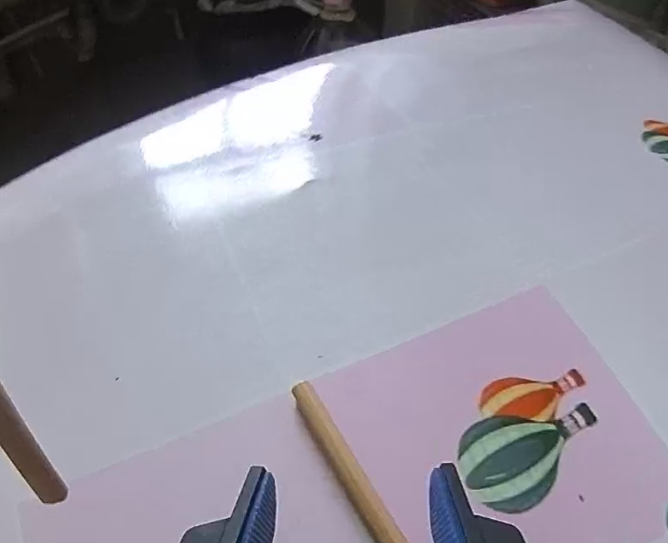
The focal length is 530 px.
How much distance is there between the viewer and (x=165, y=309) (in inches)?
6.90

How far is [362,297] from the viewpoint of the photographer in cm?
17.7

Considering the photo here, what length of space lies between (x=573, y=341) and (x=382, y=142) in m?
0.123

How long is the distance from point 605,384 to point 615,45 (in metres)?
0.304

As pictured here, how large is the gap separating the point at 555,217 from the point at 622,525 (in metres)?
0.126

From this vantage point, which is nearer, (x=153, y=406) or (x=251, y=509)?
(x=251, y=509)

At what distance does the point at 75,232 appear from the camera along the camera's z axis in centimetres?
20.3

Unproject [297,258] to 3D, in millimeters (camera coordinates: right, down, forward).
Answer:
(-13, -5, 189)

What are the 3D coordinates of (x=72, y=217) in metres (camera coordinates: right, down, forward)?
(-0.114, -0.027, 0.210)

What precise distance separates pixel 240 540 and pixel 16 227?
0.630 feet

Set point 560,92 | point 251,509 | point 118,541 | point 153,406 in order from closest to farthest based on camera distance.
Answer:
point 251,509
point 118,541
point 153,406
point 560,92

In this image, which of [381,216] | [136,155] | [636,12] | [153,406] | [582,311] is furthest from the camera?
[636,12]

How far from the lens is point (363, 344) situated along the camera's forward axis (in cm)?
16.5

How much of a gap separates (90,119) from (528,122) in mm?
1152

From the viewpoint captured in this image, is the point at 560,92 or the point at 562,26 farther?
the point at 562,26

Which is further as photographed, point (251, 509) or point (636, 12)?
point (636, 12)

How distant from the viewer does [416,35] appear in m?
0.318

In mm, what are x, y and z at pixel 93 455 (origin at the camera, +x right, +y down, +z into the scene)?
(-74, 53, 140)

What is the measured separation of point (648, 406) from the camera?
0.481 feet

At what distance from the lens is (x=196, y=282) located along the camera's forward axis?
182 millimetres

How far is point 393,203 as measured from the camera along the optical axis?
20.7 centimetres

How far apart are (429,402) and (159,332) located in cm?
9.1

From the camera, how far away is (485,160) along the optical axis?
226mm
